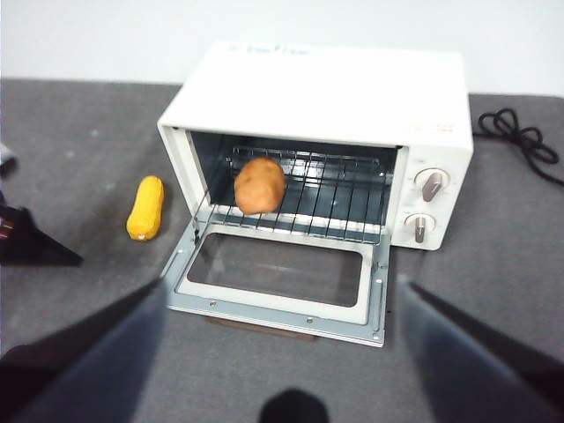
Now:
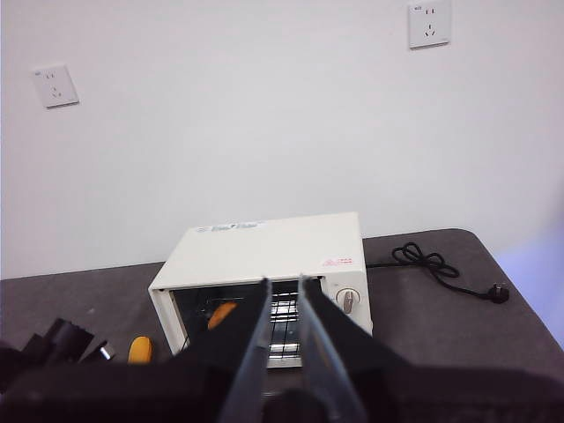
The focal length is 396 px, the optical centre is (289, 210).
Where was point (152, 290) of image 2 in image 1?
[162, 126]
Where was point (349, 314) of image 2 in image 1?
[428, 202]
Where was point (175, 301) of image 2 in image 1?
[193, 144]
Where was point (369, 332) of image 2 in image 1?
[444, 227]
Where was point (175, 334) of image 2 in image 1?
[192, 184]
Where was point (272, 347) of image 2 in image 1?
[314, 220]
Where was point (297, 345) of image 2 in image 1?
[343, 223]
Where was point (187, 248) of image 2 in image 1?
[211, 73]
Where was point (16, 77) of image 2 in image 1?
out of view
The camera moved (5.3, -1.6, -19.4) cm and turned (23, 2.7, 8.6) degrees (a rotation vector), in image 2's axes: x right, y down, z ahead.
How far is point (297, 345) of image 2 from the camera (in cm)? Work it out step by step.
Same point in image 1: (343, 223)
Lens distortion: small
With the camera's turn undone = (343, 223) rotated by (-23, -2.7, -8.6) degrees = (342, 384)
Parallax in x = 342 - 297 = 45 px
Pixels from centre = 342 - 289 = 53 px
Depth = (focal length × move right - pixels from centre × move ahead) / parallax = (396 × 5.3 - 53 × (-19.4)) / 45 = (2098.8 - (-1028.2)) / 45 = 3127 / 45 = 69.5 cm
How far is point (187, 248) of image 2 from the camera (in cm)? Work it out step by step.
Same point in image 1: (211, 73)
Lens distortion: small
With the camera's turn undone = (211, 73) rotated by (-23, -2.7, -8.6) degrees = (188, 250)
Parallax in y = 250 - 248 = 2 px, too small to triangulate
Depth by eye ≈ 75.5 cm
